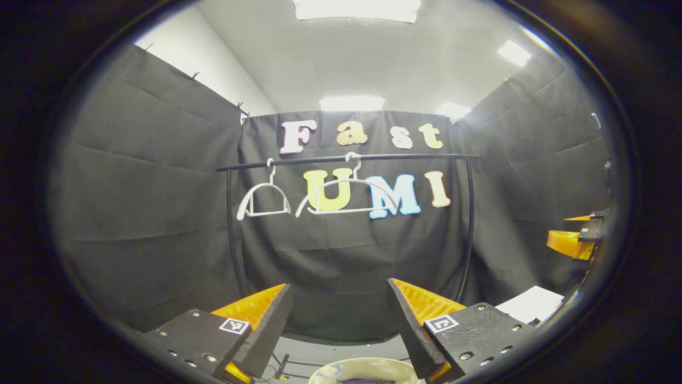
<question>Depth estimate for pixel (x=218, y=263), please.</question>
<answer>35.1 inches</answer>
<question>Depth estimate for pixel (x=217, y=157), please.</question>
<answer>42.9 inches</answer>
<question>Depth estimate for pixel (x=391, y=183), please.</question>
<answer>46.1 inches</answer>
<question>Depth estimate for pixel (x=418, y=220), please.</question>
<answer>41.2 inches</answer>
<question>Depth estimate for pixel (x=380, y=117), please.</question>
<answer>54.3 inches</answer>
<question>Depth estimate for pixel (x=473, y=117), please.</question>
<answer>48.9 inches</answer>
